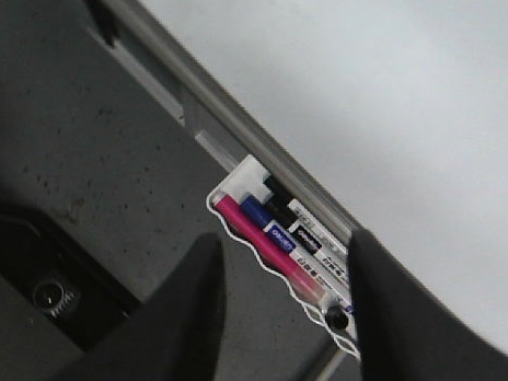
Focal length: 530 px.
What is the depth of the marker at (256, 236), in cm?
47.6
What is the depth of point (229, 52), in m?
0.33
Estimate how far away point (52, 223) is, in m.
1.04
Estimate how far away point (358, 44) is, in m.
0.29
